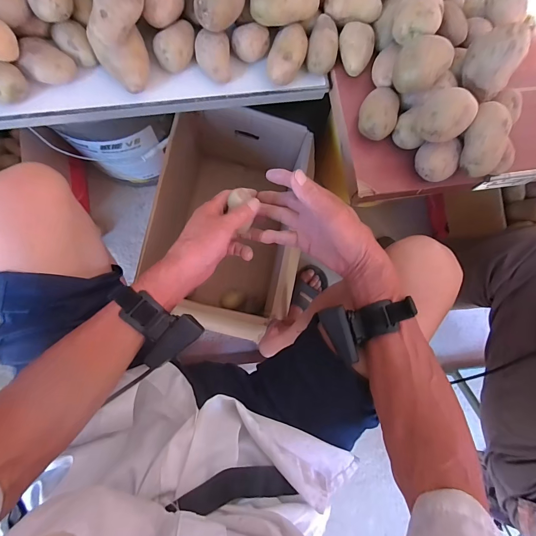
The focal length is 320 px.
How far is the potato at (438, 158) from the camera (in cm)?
46.2
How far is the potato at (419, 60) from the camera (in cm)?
42.4
